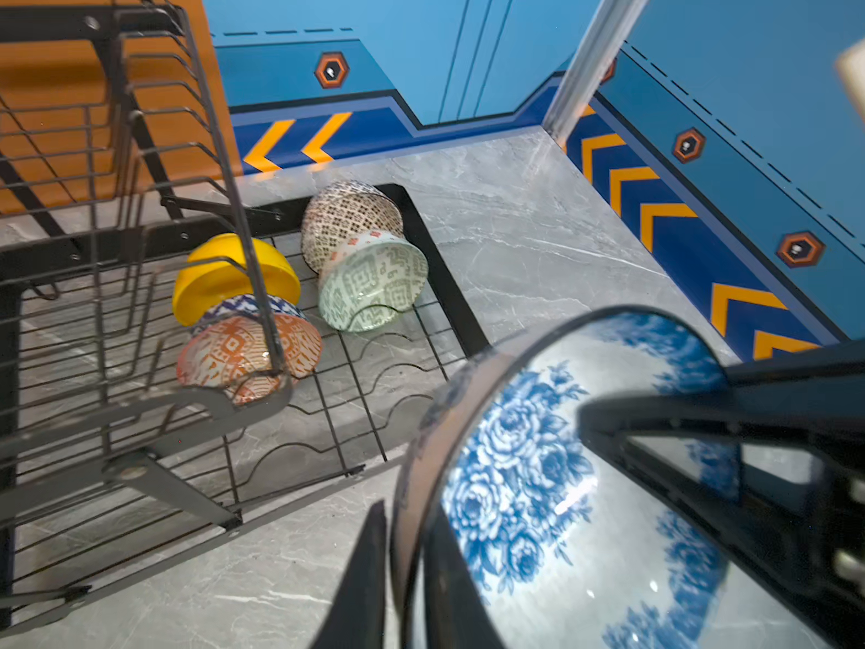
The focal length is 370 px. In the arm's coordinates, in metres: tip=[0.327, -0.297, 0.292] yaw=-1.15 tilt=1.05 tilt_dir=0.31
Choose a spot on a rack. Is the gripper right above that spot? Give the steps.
Rack: pixel (95, 471)
Where the gripper would land: (404, 525)
Offset right in the picture ≈ -0.090 m
Offset up in the picture ≈ 0.016 m
Picture right, in the arm's axes = (cos(yaw), sin(yaw)) = (cos(-1.15), sin(-1.15)) = (0.408, -0.913)
Picture up, in the arm's axes = (-sin(yaw), cos(yaw)) = (0.913, 0.408)
Move = offset right · picture right + offset up · picture up = -0.090 · (0.408, -0.913) + 0.016 · (0.913, 0.408) = (-0.022, 0.089) m
Target = tip + move = (0.327, -0.297) + (-0.022, 0.089) = (0.305, -0.208) m
Distance to move = √((-0.022)² + 0.089²) = 0.092 m
Lined up (within 0.02 m)? 0.092 ≥ 0.02, so no
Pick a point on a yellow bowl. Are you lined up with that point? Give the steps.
Yellow bowl: pixel (212, 282)
Where the gripper would land: (404, 525)
Offset right in the picture ≈ -0.131 m
Offset up in the picture ≈ 0.185 m
Picture right, in the arm's axes = (cos(yaw), sin(yaw)) = (cos(-1.15), sin(-1.15)) = (0.408, -0.913)
Picture up, in the arm's axes = (-sin(yaw), cos(yaw)) = (0.913, 0.408)
Move = offset right · picture right + offset up · picture up = -0.131 · (0.408, -0.913) + 0.185 · (0.913, 0.408) = (0.115, 0.195) m
Target = tip + move = (0.327, -0.297) + (0.115, 0.195) = (0.442, -0.102) m
Distance to move = √(0.115² + 0.195²) = 0.226 m
Lined up (within 0.02 m)? 0.226 ≥ 0.02, so no
